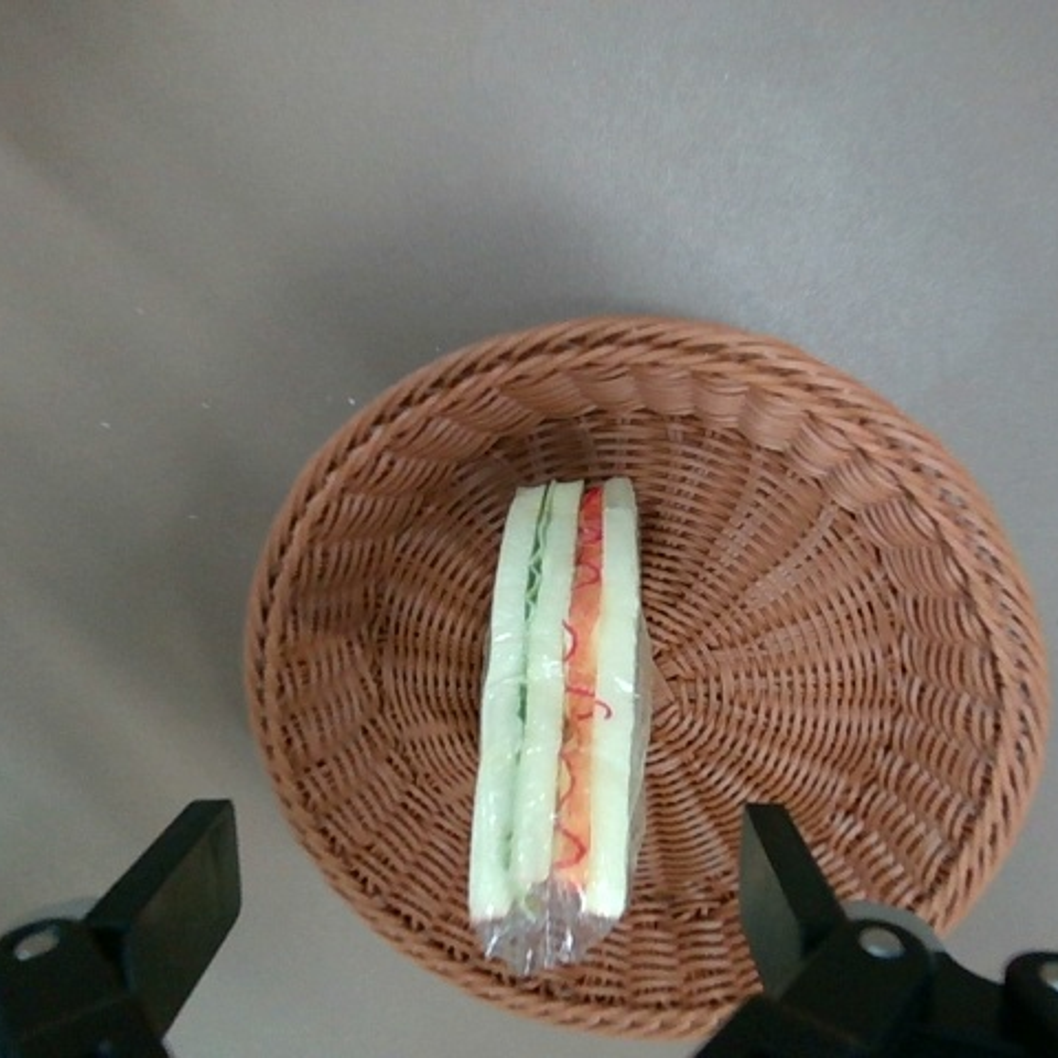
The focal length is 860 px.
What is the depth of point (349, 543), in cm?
33.3
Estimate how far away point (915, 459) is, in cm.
26.9
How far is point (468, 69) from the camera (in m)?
0.306
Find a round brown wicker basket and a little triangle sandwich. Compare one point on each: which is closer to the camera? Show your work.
Round brown wicker basket: pixel (840, 532), depth ≈ 32.3 cm
Little triangle sandwich: pixel (558, 715), depth ≈ 27.5 cm
Depths: 27.5 < 32.3
Answer: little triangle sandwich
